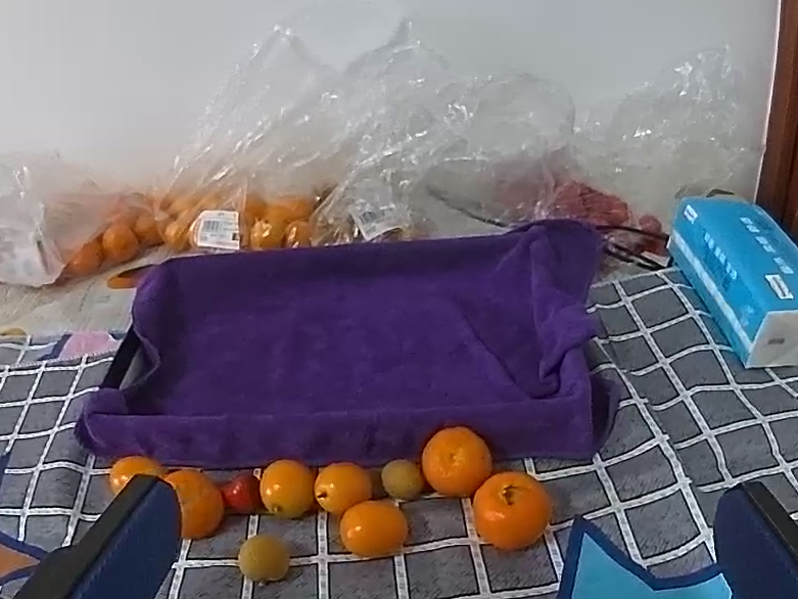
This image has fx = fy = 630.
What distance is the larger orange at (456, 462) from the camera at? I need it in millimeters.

344 millimeters.

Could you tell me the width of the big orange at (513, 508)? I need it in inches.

1.7 inches.

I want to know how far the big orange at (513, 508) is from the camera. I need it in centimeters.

31.1 centimeters.

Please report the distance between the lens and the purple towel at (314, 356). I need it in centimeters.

45.7 centimeters.

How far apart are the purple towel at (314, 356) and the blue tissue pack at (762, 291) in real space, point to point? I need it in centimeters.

32.7 centimeters.

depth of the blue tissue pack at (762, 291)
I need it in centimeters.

40.3 centimeters.

